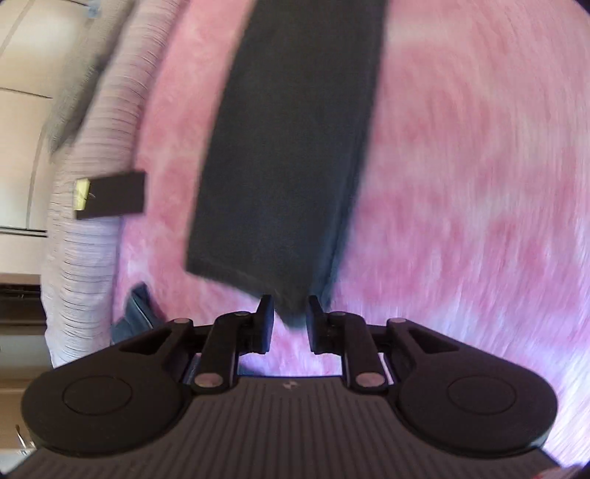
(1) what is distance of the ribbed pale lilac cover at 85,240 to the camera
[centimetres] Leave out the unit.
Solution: 39.0
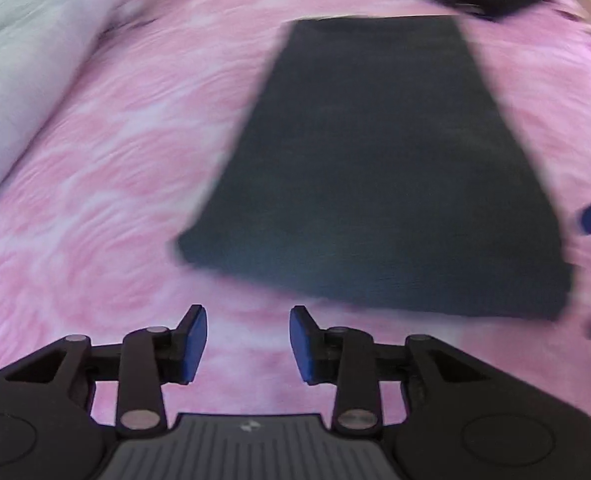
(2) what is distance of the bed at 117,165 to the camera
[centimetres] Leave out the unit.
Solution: 31.9
